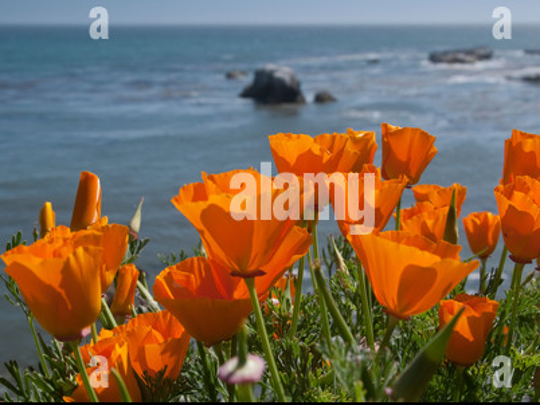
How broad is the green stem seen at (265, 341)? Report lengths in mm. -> 3 mm
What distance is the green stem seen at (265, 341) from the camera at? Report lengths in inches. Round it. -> 19 in
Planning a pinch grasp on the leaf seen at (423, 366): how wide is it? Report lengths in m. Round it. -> 0.01 m
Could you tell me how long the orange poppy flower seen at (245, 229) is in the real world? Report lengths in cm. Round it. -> 7 cm
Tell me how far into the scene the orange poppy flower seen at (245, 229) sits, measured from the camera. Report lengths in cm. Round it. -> 50 cm
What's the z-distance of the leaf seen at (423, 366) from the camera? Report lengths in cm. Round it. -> 44 cm
